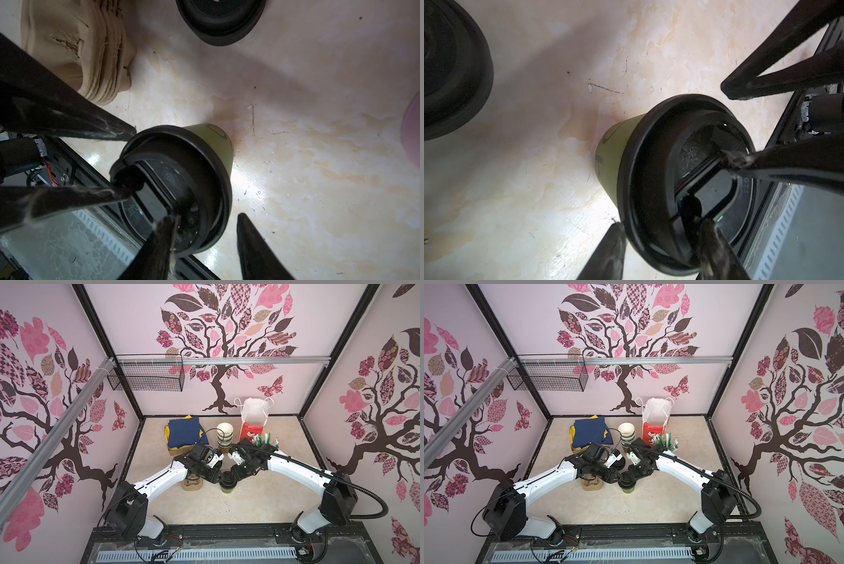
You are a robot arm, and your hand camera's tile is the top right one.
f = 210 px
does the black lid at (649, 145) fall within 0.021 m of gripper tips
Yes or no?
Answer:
no
